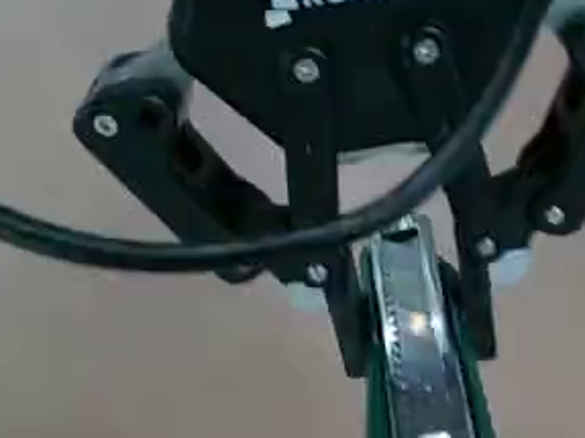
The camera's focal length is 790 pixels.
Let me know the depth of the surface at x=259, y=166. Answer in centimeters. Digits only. 65.6
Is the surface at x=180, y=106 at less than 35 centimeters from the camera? yes
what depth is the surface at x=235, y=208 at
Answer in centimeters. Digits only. 19.7
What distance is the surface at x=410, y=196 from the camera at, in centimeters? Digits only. 16.1
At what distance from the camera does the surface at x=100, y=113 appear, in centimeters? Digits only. 17.7
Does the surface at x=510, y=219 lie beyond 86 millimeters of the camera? yes
